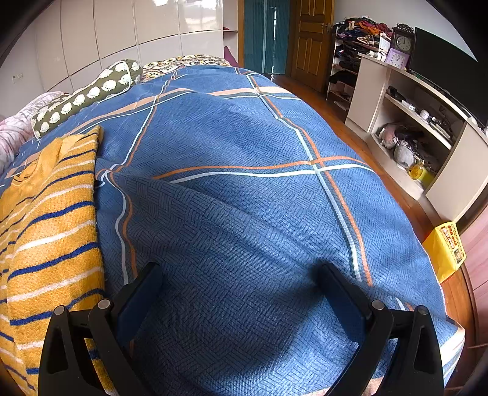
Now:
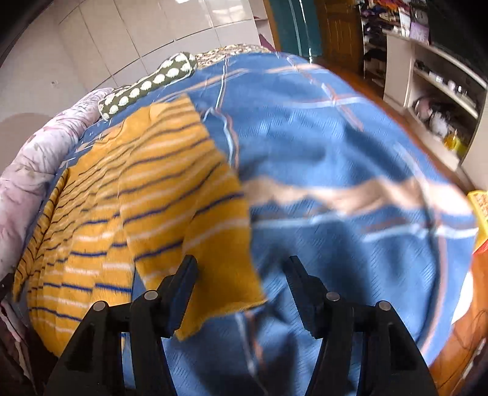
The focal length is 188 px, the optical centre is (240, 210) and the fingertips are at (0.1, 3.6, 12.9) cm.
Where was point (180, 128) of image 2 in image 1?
[63, 209]
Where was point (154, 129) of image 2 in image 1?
[41, 197]
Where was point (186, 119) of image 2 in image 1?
[74, 191]
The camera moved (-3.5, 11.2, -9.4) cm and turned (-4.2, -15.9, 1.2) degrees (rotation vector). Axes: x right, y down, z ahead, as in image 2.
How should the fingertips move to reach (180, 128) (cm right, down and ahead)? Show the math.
Match in image 1: (63, 209)
Lens distortion: too large to triangulate
Depth ≈ 24.2 cm
Right of the camera ≈ -8.6 cm
Down from the camera ≈ -11.8 cm
Offset = (right, down, depth) − fingertips = (-8.6, -11.8, 24.2) − (0.1, 3.6, 12.9) = (-8.7, -15.4, 11.3) cm
Between the fingers? no
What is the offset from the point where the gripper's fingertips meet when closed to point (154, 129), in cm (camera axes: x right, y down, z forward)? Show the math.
Match in image 1: (41, 197)
Lens distortion: too large to triangulate
Depth ≈ 24.9 cm
Right of the camera ≈ -13.3 cm
Down from the camera ≈ -12.5 cm
Offset = (right, down, depth) − fingertips = (-13.3, -12.5, 24.9) − (0.1, 3.6, 12.9) = (-13.4, -16.1, 12.0) cm
Between the fingers? no
